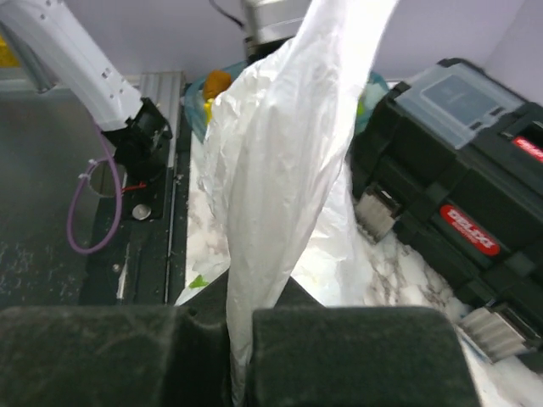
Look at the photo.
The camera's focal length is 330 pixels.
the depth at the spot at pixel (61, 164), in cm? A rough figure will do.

Depth: 62 cm.

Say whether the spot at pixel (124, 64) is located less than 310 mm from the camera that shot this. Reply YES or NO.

NO.

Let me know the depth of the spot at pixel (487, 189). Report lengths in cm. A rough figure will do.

I'd say 37 cm.

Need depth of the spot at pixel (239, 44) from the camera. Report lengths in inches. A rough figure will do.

29 in or so.

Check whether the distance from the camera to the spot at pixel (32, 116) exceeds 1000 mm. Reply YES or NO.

NO.

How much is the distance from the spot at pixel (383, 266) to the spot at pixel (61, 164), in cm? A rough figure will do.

They're about 61 cm apart.

